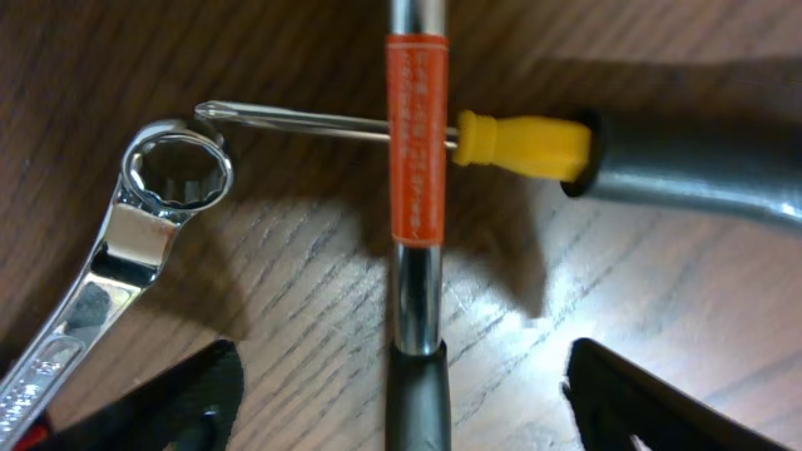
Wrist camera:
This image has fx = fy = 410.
Distance from the claw tips to the orange label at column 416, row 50 is estimated at 3 inches.
To aim the arm at the wrench, jog it 2 inches left and 2 inches up.
